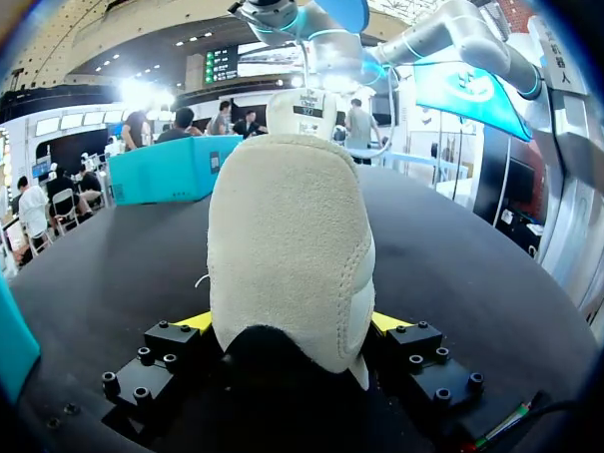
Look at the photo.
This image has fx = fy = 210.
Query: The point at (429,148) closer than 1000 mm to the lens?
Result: no
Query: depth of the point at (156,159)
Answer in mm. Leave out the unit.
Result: 371
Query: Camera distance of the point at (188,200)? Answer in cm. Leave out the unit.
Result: 42
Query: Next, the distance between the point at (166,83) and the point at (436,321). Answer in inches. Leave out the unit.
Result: 299
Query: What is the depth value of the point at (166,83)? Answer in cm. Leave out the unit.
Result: 441
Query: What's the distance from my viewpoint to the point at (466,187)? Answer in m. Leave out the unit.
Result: 1.56
